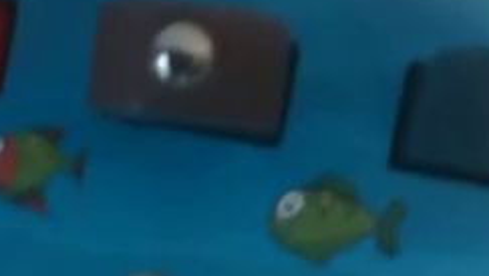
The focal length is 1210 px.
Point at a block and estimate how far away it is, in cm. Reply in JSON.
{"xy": [174, 63], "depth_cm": 13.4}
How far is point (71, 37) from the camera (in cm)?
17.1
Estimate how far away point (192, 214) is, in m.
0.170
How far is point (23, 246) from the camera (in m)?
0.173
